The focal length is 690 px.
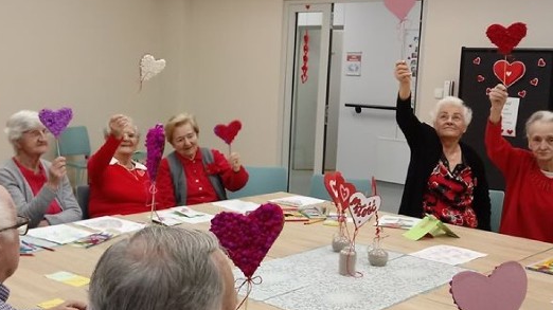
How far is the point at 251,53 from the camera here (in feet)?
25.2

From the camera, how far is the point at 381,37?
8.31 m

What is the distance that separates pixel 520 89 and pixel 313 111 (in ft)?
8.87

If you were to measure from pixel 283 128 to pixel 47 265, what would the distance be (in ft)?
16.4

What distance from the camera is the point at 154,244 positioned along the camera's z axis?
1.16 m

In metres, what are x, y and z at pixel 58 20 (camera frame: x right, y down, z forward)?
(-2.29, -1.41, 7.17)

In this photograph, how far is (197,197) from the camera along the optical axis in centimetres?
434

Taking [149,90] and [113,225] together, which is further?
[149,90]

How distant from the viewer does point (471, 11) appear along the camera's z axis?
6.12 meters

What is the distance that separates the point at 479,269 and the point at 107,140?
2.14 m

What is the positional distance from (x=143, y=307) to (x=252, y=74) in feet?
21.9

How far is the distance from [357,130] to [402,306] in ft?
20.8

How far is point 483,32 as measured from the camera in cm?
605

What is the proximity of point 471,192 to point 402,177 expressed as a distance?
4.38 metres

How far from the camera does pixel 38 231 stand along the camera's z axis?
323cm

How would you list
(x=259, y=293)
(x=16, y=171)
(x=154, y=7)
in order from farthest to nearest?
(x=154, y=7)
(x=16, y=171)
(x=259, y=293)

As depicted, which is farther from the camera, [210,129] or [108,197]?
[210,129]

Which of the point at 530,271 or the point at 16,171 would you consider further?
the point at 16,171

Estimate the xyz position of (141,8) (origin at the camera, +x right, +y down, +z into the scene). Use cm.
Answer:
(-157, -169, 799)

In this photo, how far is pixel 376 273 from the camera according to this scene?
2815mm

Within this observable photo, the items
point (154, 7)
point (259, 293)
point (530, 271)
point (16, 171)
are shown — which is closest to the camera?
point (259, 293)

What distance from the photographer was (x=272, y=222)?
6.08 feet

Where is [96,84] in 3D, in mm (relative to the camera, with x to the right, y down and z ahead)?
(-2001, -792, 7623)
